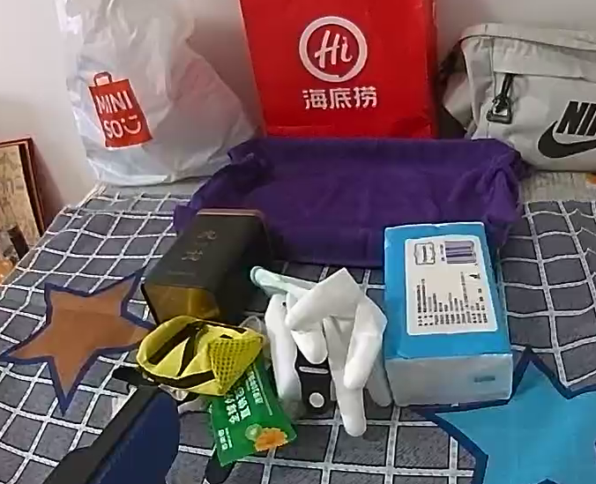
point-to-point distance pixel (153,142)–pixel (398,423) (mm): 484
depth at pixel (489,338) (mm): 354
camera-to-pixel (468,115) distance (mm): 658
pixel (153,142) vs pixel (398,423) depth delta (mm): 314
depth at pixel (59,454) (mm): 399
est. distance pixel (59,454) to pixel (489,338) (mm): 355
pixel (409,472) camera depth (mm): 340
